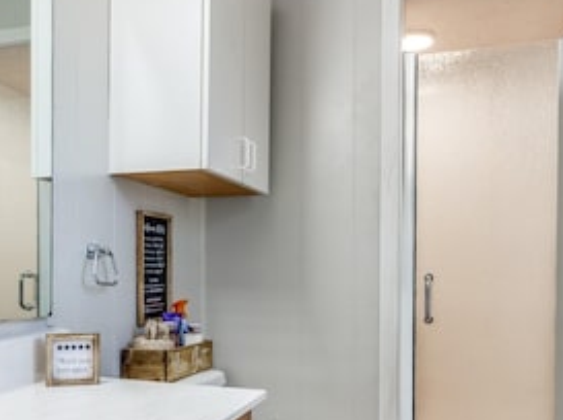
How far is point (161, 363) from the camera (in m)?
1.953
